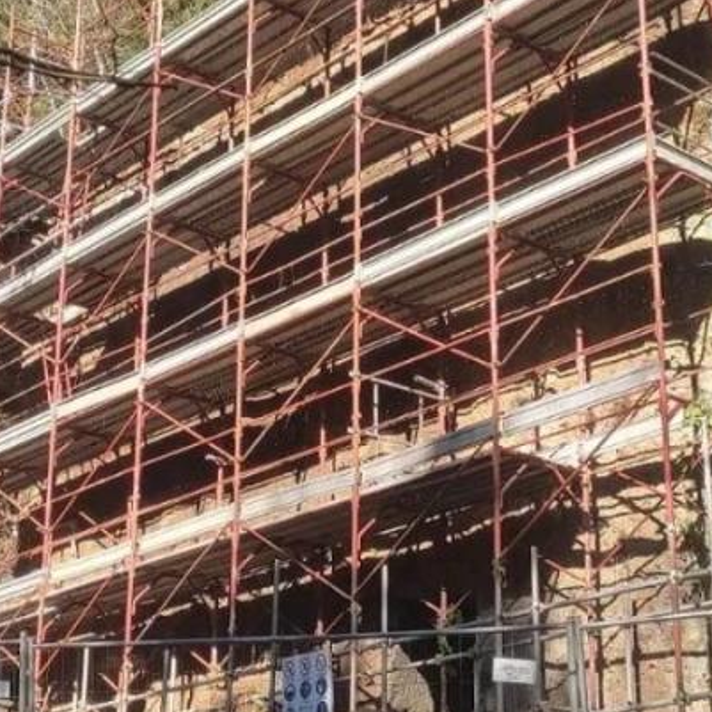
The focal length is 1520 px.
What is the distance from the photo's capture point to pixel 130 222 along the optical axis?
1838cm

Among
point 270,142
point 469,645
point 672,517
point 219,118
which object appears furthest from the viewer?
point 219,118

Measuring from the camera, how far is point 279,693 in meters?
13.2

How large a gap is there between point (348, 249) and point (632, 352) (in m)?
5.04

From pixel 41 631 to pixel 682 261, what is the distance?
9019mm

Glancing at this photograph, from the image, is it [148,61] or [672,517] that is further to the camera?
[148,61]

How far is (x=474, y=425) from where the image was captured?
43.4ft

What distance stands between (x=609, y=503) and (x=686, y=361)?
1.38 m

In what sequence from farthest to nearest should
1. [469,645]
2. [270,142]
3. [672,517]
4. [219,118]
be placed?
[219,118] → [270,142] → [469,645] → [672,517]

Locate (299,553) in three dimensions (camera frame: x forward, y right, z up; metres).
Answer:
(15.82, -0.58, -2.04)

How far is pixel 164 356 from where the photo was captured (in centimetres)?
1796

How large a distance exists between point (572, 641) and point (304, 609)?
396 inches

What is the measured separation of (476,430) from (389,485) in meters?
1.09

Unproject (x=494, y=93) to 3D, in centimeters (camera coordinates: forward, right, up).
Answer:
(1490, 137, 258)

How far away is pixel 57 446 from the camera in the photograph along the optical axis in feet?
62.9

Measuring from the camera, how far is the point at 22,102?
81.2 feet

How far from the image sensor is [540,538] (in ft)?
43.3

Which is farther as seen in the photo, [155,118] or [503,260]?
[155,118]

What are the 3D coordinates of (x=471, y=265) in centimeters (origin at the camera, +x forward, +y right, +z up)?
(1431, 109, 85)

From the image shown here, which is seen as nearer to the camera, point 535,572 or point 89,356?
point 535,572

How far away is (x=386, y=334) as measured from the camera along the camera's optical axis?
613 inches

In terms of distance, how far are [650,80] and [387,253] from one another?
303 centimetres

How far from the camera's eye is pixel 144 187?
1912 cm
